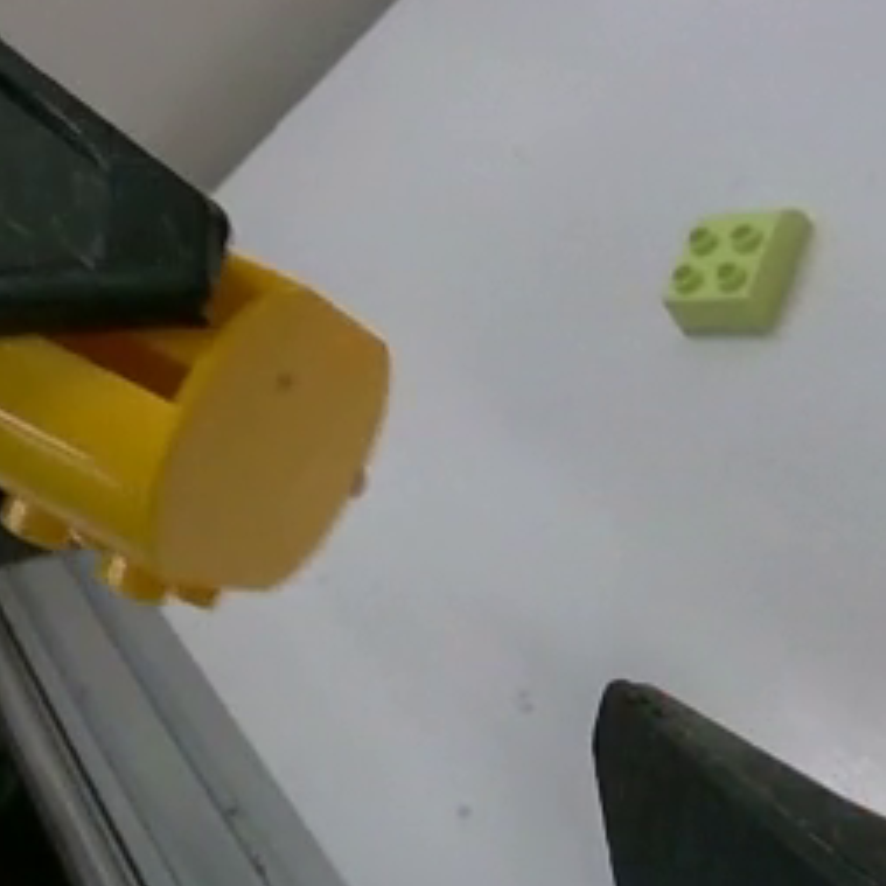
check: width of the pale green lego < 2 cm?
no
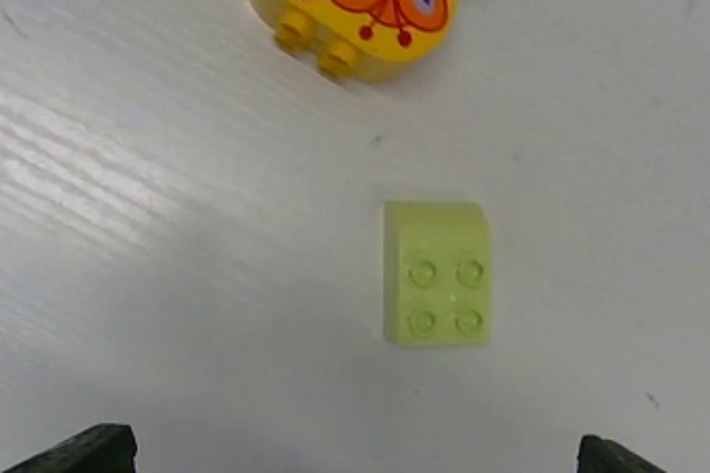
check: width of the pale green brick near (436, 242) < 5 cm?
yes
